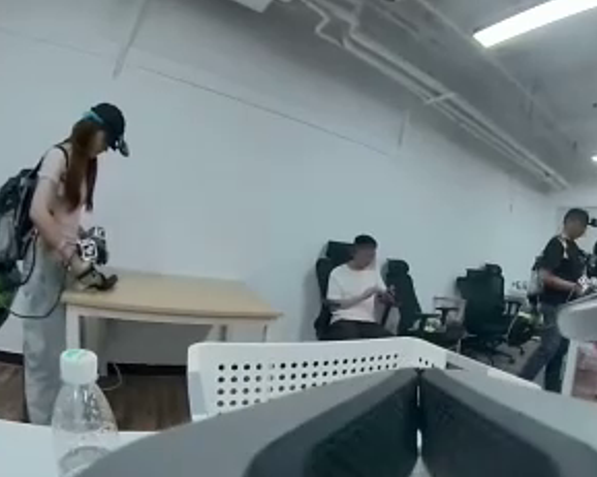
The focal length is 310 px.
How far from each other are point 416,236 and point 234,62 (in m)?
2.42

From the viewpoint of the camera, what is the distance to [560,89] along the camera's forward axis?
2.86 meters

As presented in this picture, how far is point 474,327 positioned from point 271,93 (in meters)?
3.21

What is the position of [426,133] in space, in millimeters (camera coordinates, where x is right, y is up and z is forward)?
(1405, 1218, 3217)

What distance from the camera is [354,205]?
2.88 meters

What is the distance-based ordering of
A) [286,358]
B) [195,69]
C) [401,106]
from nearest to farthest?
[286,358], [195,69], [401,106]

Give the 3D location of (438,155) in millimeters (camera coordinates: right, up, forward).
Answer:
(1596, 979, 3299)

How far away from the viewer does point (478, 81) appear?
3.24 meters

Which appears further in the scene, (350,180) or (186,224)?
(350,180)

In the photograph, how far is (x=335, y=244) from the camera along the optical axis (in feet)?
8.82

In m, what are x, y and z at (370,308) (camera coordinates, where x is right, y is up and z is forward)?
(0.556, -0.572, 2.448)

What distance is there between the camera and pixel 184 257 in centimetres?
237.1

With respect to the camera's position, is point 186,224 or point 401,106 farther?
point 401,106

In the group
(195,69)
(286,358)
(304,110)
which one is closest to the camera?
(286,358)

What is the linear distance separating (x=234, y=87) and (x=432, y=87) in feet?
6.01

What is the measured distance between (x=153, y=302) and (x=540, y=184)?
5.79 m

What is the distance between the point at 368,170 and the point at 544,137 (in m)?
3.59

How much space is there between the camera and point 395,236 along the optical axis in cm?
308.6

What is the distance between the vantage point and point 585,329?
15.2 centimetres

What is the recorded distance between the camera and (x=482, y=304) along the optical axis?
3148 millimetres

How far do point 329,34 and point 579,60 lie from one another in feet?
9.50

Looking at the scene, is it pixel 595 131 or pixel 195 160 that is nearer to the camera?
pixel 195 160

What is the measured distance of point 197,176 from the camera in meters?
2.37
